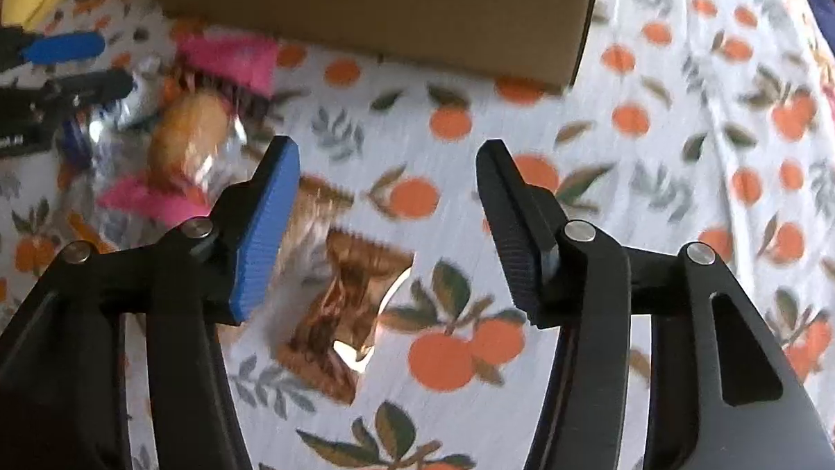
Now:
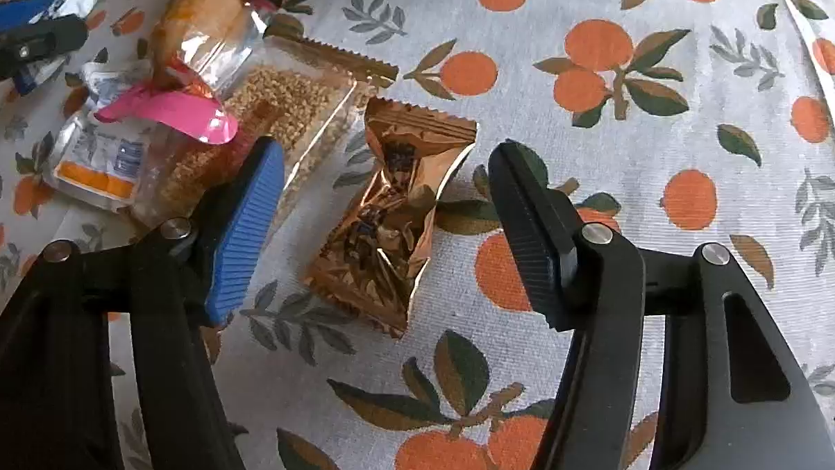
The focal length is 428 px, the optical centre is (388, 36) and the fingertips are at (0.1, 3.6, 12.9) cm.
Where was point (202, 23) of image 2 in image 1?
[199, 139]
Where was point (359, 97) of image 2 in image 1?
[321, 217]
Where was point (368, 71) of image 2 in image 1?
[330, 197]
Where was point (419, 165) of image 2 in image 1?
[367, 284]
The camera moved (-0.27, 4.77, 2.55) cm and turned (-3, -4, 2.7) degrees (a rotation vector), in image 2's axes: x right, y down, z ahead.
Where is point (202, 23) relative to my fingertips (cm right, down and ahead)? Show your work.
In image 1: (199, 139)
Lens distortion: too large to triangulate
Depth by eye ≈ 14.5 cm
Right of the camera ≈ -6.7 cm
Down from the camera ≈ -0.5 cm
From the fingertips = (right, down, depth) − fingertips = (-6.7, -0.5, 14.5) − (0.1, 3.6, 12.9) = (-6.8, -4.1, 1.6) cm
If I closed now, would that point be between the fingertips? no
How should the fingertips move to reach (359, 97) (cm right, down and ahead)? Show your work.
In image 1: (321, 217)
Lens distortion: too large to triangulate
Depth by eye ≈ 14.7 cm
Right of the camera = (x − centre x) × depth ÷ focal length = (359 − 388) × 14.7 ÷ 428 = -1.0 cm
Down from the camera = (y − centre y) × depth ÷ focal length = (97 − 36) × 14.7 ÷ 428 = 2.1 cm
From the fingertips = (right, down, depth) − fingertips = (-1.0, 2.1, 14.7) − (0.1, 3.6, 12.9) = (-1.1, -1.5, 1.8) cm
If I closed now, would that point be between the fingertips? no
